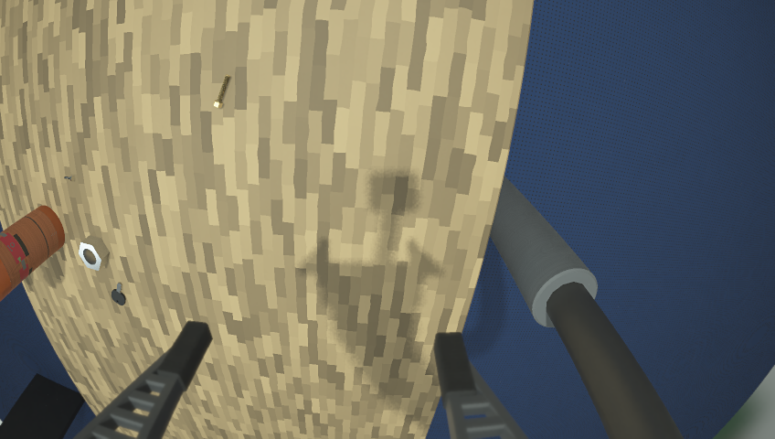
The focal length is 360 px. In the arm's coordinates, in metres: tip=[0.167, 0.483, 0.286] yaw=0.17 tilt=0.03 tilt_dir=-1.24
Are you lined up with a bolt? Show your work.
Bolt: at (221, 93)
Where the gripper would land: (359, 141)
Offset right in the picture ≈ -0.128 m
Offset up in the picture ≈ 0.049 m
Picture right, in the arm's axes = (cos(yaw), sin(yaw)) = (cos(0.17), sin(0.17)) = (0.986, 0.169)
Picture up, in the arm's axes = (-sin(yaw), cos(yaw)) = (-0.169, 0.986)
Move = offset right × picture right + offset up × picture up = -0.128 × (0.986, 0.169) + 0.049 × (-0.169, 0.986) = (-0.134, 0.027) m
Target = tip + move = (0.167, 0.483) + (-0.134, 0.027) = (0.033, 0.510) m
Length of the move = √((-0.134)² + 0.027²) = 0.137 m
Lined up (within 0.02 m)? 0.137 ≥ 0.02, so no
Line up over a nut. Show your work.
Nut: at (97, 249)
Where the gripper would land: (359, 141)
Offset right in the picture ≈ -0.338 m
Offset up in the picture ≈ -0.119 m
Picture right, in the arm's axes = (cos(yaw), sin(yaw)) = (cos(0.17), sin(0.17)) = (0.986, 0.169)
Picture up, in the arm's axes = (-sin(yaw), cos(yaw)) = (-0.169, 0.986)
Move = offset right × picture right + offset up × picture up = -0.338 × (0.986, 0.169) + (-0.119) × (-0.169, 0.986) = (-0.313, -0.174) m
Target = tip + move = (0.167, 0.483) + (-0.313, -0.174) = (-0.146, 0.309) m
Length of the move = √((-0.313)² + (-0.174)²) = 0.358 m
Lined up before the move (within 0.02 m)? 0.358 ≥ 0.02, so no
